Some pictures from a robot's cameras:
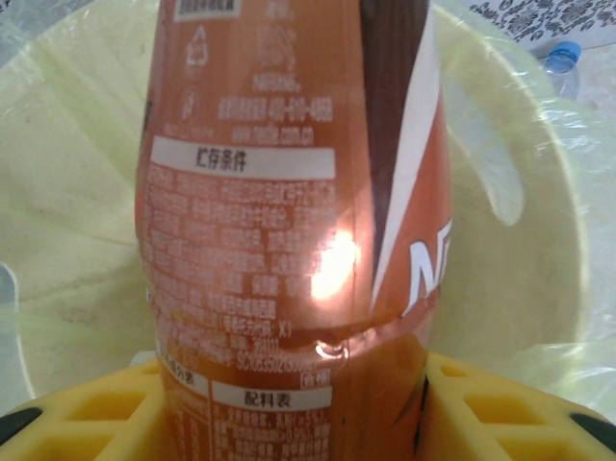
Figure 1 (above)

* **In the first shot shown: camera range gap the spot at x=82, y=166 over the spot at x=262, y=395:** 175 millimeters
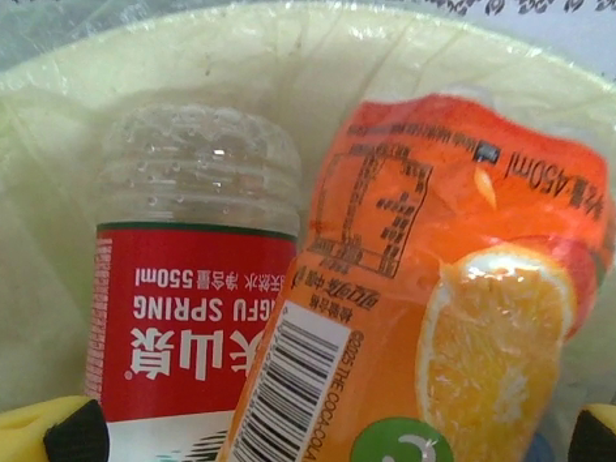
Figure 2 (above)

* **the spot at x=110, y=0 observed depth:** 155 millimeters
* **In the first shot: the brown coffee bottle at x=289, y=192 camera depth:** 47 millimeters
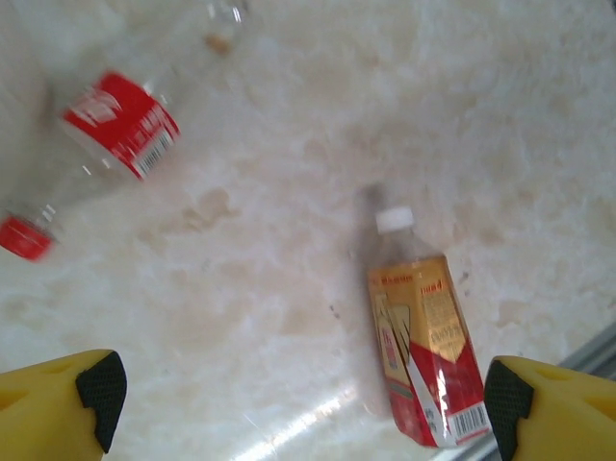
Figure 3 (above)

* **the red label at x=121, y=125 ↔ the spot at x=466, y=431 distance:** 315 millimeters
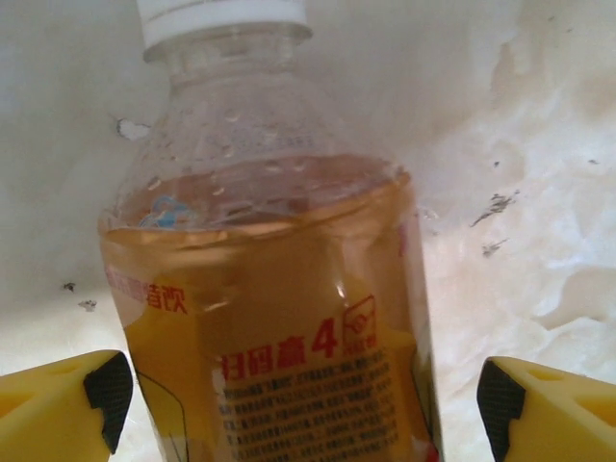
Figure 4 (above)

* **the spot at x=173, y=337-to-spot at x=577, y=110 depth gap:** 68 millimeters
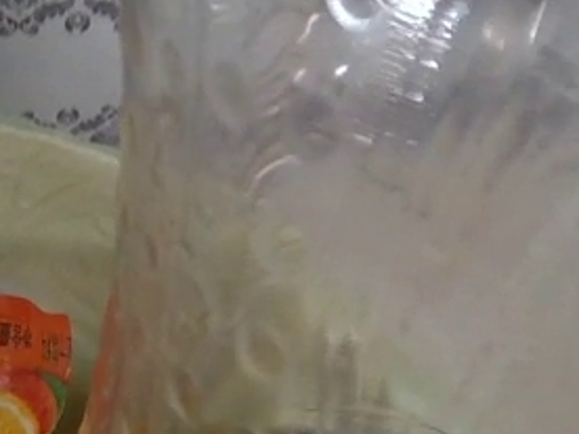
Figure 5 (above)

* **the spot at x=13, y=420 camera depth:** 180 millimeters
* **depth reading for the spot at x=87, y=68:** 466 millimeters
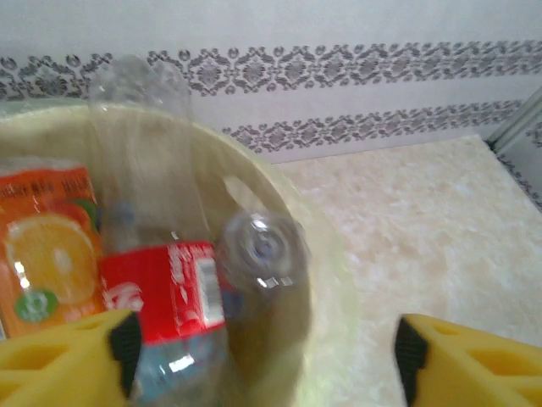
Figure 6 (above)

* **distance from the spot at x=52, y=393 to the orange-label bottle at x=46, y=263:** 116 millimeters
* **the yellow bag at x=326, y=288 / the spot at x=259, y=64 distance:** 341 millimeters
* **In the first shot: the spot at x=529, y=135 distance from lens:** 140 millimeters
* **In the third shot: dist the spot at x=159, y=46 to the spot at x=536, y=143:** 400 millimeters
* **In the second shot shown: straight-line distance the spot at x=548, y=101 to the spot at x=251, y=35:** 98 millimeters
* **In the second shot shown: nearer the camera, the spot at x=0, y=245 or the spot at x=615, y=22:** the spot at x=0, y=245
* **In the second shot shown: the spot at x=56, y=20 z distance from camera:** 150 millimeters
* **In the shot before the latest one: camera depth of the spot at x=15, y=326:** 191 millimeters
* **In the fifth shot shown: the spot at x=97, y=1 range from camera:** 427 millimeters
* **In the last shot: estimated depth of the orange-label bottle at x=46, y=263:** 155 millimeters
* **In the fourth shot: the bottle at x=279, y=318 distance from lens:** 57 millimeters
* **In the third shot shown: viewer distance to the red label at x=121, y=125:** 232 millimeters
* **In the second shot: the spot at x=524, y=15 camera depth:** 360 millimeters
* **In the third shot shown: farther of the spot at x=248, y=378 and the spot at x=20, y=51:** the spot at x=248, y=378
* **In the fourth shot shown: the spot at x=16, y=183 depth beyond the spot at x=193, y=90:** 36 millimeters
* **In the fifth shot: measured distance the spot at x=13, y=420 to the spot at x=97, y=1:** 295 millimeters
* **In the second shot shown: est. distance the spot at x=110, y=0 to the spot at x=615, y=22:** 374 millimeters
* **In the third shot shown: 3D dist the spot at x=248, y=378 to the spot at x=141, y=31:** 292 millimeters
